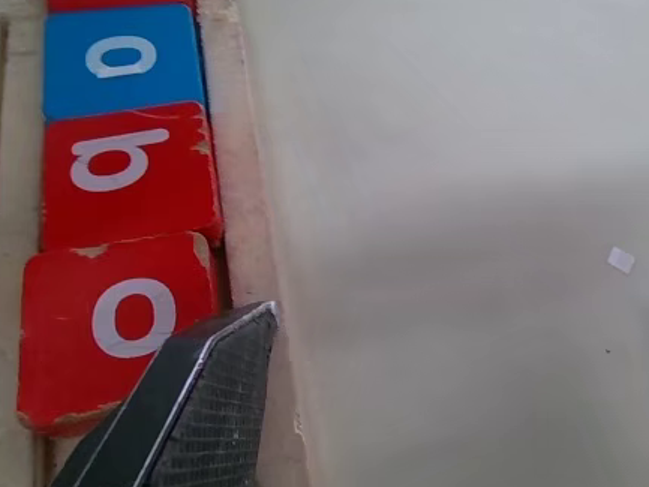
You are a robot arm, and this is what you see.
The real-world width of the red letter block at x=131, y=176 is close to 1.2 in.
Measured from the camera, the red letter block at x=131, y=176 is 4.3 in away.
